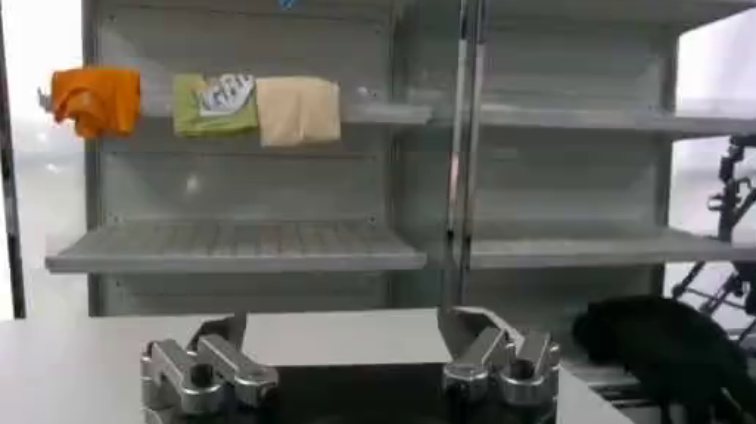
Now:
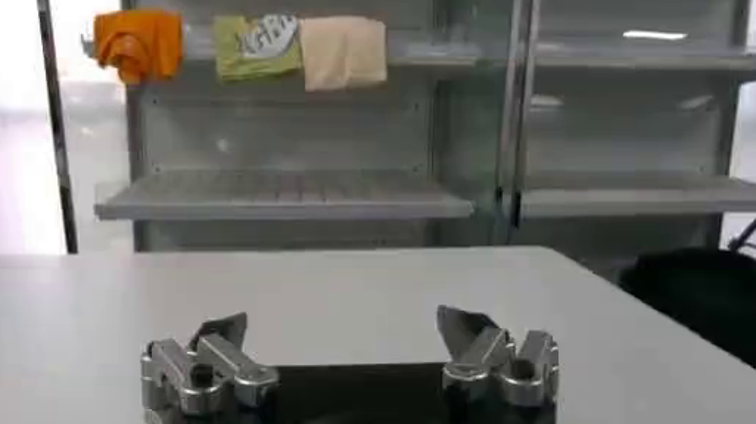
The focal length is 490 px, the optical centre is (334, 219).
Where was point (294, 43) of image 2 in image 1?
[250, 101]
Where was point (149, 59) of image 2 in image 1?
[106, 115]
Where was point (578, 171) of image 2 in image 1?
[529, 221]
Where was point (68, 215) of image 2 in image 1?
[15, 266]
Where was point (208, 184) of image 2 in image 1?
[165, 236]
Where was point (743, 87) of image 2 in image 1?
[676, 144]
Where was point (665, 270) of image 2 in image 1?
[613, 317]
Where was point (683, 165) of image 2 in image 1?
[626, 215]
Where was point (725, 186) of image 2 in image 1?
[665, 236]
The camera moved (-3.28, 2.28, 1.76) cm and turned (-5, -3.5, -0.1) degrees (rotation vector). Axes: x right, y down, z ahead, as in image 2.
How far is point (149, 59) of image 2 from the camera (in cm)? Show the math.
In image 1: (106, 115)
Lens distortion: small
With the camera's turn undone = (106, 115) rotated by (5, 3.5, 0.1) degrees = (137, 72)
Parallax in y = 72 - 59 = 13 px
Pixels from centre = 72 - 219 = -147 px
Depth = (focal length * move down - pixels from centre * move ahead) / parallax = (490 * 2.28 - (-147) * 1.76) / 13 = (1117.2 - (-258.72)) / 13 = 1375.92 / 13 = 105.8 cm
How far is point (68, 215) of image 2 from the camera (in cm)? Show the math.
In image 1: (15, 266)
Lens distortion: small
With the camera's turn undone = (15, 266) rotated by (5, 3.5, 0.1) degrees = (57, 222)
Parallax in x = 57 - 68 = -11 px
Pixels from centre = 57 - 334 = -277 px
Depth = (focal length * move right - pixels from centre * move ahead) / parallax = (490 * (-3.28) - (-277) * 1.76) / (-11) = (-1607.2 - (-487.52)) / (-11) = -1119.68 / (-11) = 101.8 cm
